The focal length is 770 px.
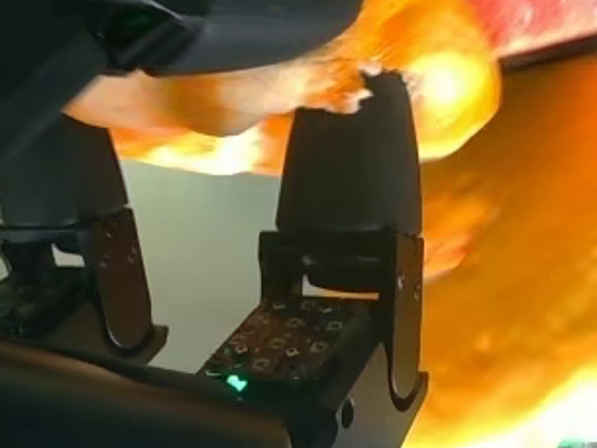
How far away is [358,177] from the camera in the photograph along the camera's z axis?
12.2 cm

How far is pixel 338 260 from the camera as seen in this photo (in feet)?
0.40

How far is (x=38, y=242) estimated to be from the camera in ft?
0.40

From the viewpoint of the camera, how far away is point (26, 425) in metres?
0.06

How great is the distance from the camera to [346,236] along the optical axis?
0.396 ft
